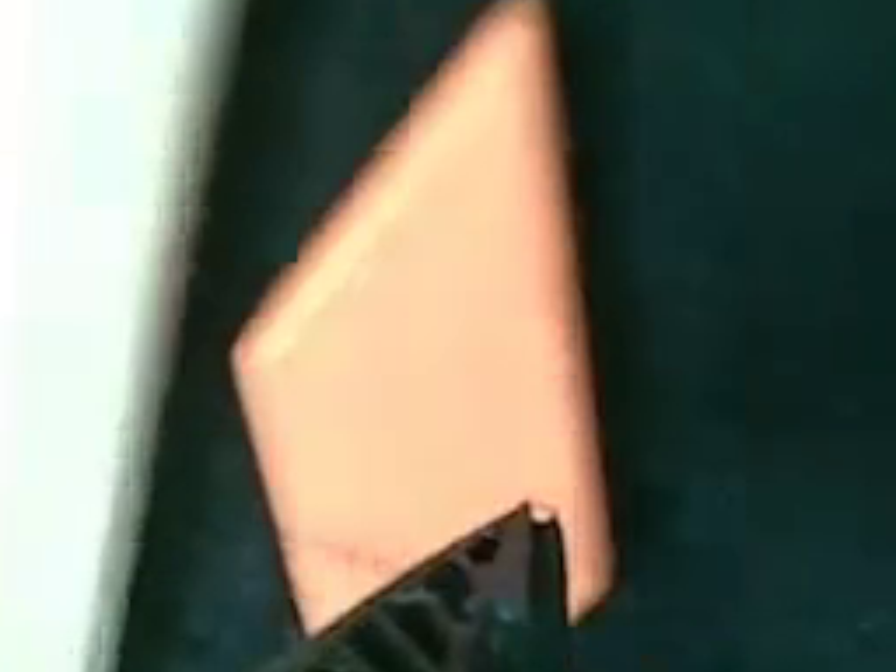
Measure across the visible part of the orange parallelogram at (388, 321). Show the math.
Physical span ≈ 2.7 cm
Edges: (235, 339), (583, 300)
Span in pixels = sqrt((583 - 235)^2 + (339 - 300)^2) = 350 px
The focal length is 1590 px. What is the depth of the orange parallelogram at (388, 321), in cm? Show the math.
Distance = focal length * physical span / span in pixels = 1590 * 2.7 / 350 = 12.3 cm
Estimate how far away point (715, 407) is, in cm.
12.8
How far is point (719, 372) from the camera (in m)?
0.13
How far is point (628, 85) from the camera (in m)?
0.12
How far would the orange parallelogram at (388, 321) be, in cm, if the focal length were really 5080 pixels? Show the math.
Distance = focal length * physical span / span in pixels = 5080 * 2.7 / 350 = 39.2 cm
